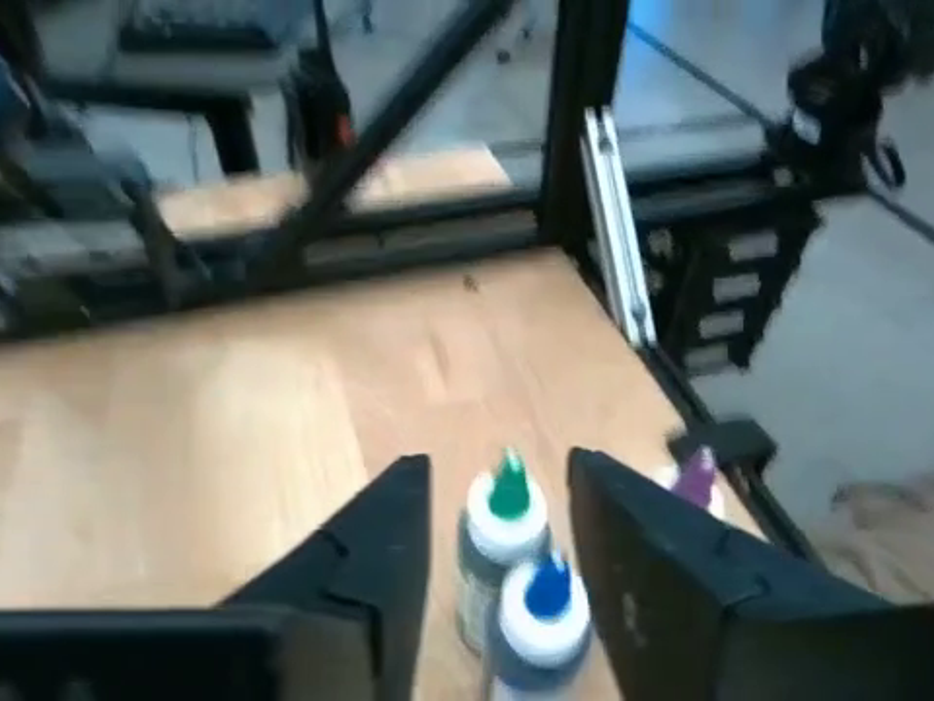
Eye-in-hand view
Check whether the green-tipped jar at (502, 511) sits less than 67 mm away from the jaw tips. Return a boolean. False
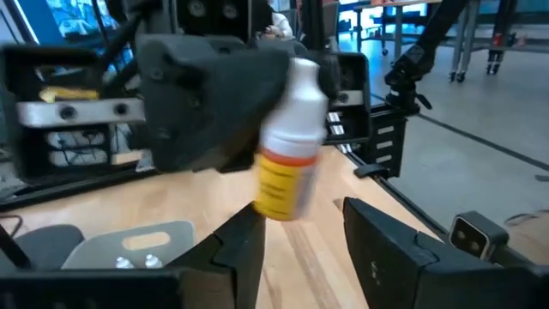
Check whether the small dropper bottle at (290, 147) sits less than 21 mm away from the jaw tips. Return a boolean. False
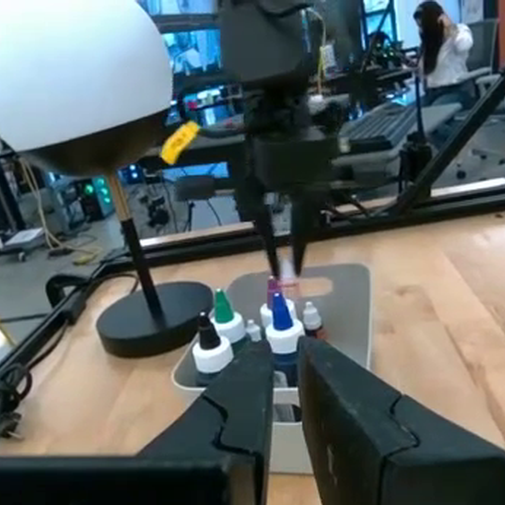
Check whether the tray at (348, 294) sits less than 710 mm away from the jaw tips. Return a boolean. True
